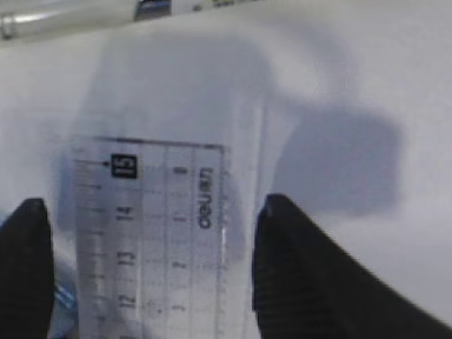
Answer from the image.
How far off are the gripper fingertips from the ruler located at (148, 197)?
Answer: 1.3 cm
